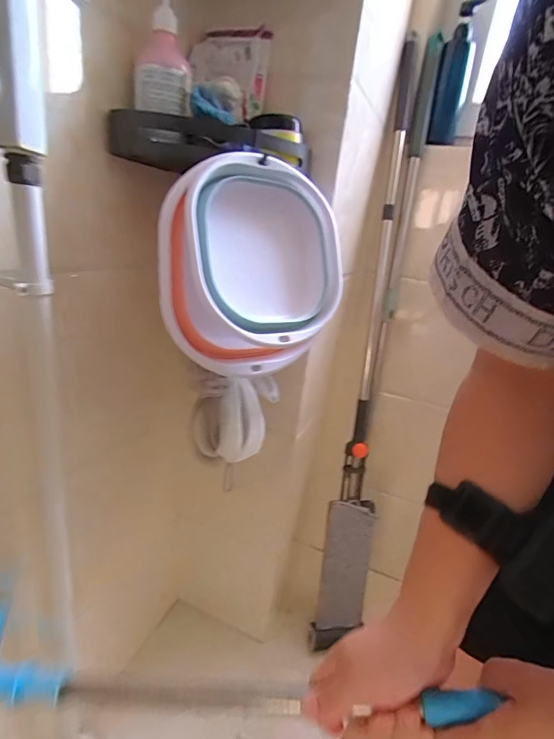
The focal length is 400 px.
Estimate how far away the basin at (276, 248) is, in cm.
54.9
